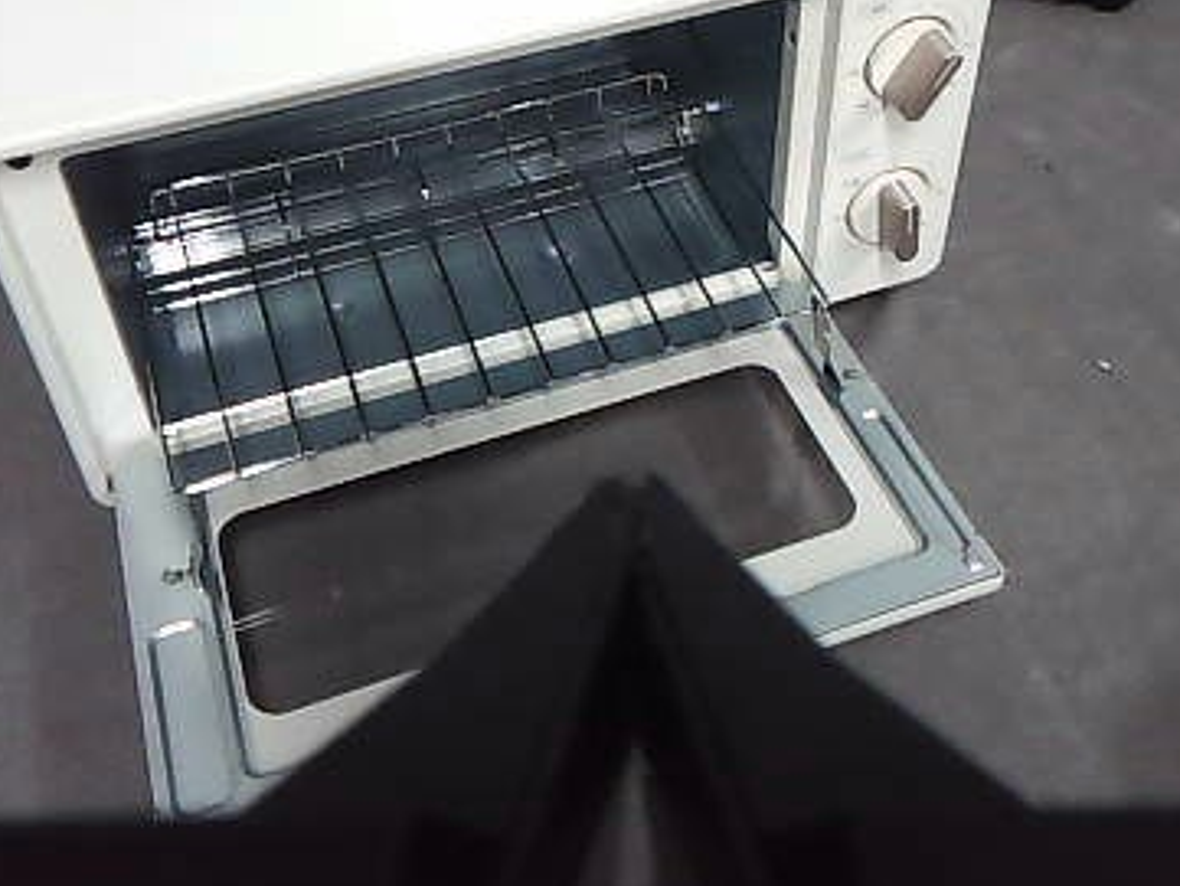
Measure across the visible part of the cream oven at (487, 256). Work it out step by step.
Real size ≈ 35.8 cm
Edges: (25, 335), (956, 177)
Size in pixels = √((956 - 25)² + (335 - 177)²) = 944 px
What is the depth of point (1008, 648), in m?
0.548
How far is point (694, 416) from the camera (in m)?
0.630
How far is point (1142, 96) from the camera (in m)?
0.783
